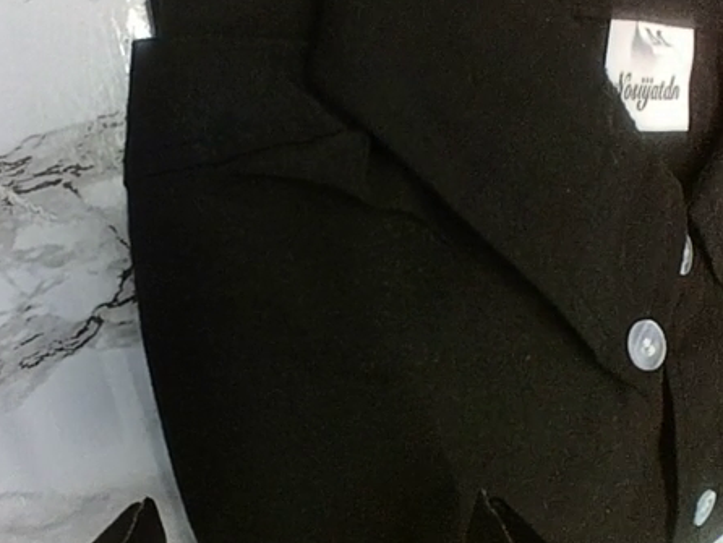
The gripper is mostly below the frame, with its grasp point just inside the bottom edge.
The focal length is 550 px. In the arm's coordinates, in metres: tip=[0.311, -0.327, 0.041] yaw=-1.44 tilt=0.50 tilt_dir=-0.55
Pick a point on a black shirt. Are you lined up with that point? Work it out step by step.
Black shirt: pixel (432, 302)
Where the gripper would land: (285, 482)
Offset right in the picture: about 0.033 m
Offset up in the picture: about 0.040 m
Picture right, in the arm's axes = (cos(yaw), sin(yaw)) = (cos(-1.44), sin(-1.44)) = (0.130, -0.991)
Picture up, in the arm's axes = (-sin(yaw), cos(yaw)) = (0.991, 0.130)
Move = offset right * picture right + offset up * picture up = 0.033 * (0.130, -0.991) + 0.040 * (0.991, 0.130) = (0.044, -0.028) m
Target = tip + move = (0.311, -0.327) + (0.044, -0.028) = (0.355, -0.355) m
Distance to move = sqrt(0.044^2 + (-0.028)^2) = 0.052 m
Lined up (within 0.02 m)? 0.052 >= 0.02, so no
